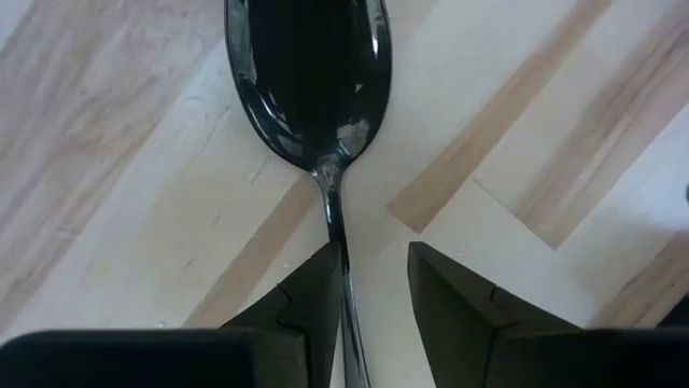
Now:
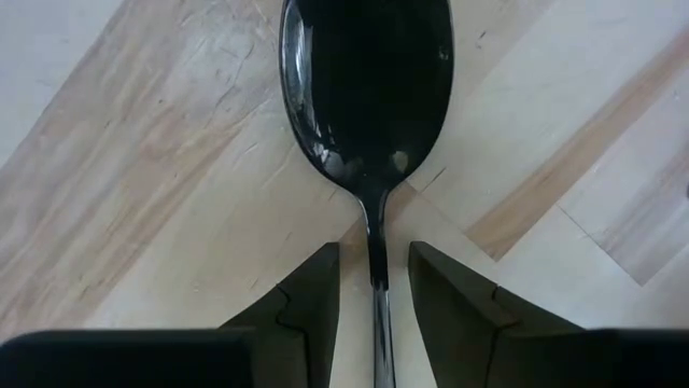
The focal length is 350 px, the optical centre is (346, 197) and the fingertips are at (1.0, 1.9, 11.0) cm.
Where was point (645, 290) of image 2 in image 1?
[558, 254]
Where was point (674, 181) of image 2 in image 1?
[578, 148]
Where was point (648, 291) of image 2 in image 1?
[561, 255]
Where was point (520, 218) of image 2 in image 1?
[438, 191]
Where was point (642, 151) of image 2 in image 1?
[546, 122]
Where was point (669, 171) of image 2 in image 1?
[573, 139]
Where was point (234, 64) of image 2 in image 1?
[152, 54]
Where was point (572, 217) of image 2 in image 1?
[486, 188]
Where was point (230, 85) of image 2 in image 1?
[151, 75]
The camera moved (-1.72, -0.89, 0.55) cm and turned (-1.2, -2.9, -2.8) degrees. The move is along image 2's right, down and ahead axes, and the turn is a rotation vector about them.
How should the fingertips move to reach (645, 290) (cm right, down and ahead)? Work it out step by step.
Same point in image 1: (558, 254)
Lens distortion: small
With the camera's turn undone = (558, 254) rotated by (1.2, 2.9, 2.8) degrees = (579, 259)
Parallax in x = 579 - 645 = -66 px
Pixels from centre = 579 - 346 = 233 px
Depth = (focal length * move right - pixels from centre * move ahead) / parallax = (350 * (-1.72) - 233 * 0.55) / (-66) = (-602 - 128.15) / (-66) = -730.15 / (-66) = 11.1 cm
Right of the camera = (x - centre x) * depth / focal length = (645 - 346) * 11.1 / 350 = 9.5 cm
Down from the camera = (y - centre y) * depth / focal length = (290 - 197) * 11.1 / 350 = 2.9 cm
From the fingertips = (right, down, depth) - fingertips = (9.5, 2.9, 11.1) - (1.0, 1.9, 11.0) = (8.5, 1.0, 0.1) cm
Between the fingers? no
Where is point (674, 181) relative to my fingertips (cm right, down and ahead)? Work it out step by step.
Same point in image 1: (578, 148)
Lens distortion: small
With the camera's turn undone = (578, 148) rotated by (1.2, 2.9, 2.8) degrees = (608, 151)
Parallax in x = 608 - 674 = -66 px
Pixels from centre = 608 - 346 = 262 px
Depth = (focal length * move right - pixels from centre * move ahead) / parallax = (350 * (-1.72) - 262 * 0.55) / (-66) = (-602 - 144.1) / (-66) = -746.1 / (-66) = 11.3 cm
Right of the camera = (x - centre x) * depth / focal length = (674 - 346) * 11.3 / 350 = 10.6 cm
Down from the camera = (y - centre y) * depth / focal length = (181 - 197) * 11.3 / 350 = -0.5 cm
From the fingertips = (right, down, depth) - fingertips = (10.6, -0.5, 11.3) - (1.0, 1.9, 11.0) = (9.6, -2.4, 0.3) cm
Between the fingers? no
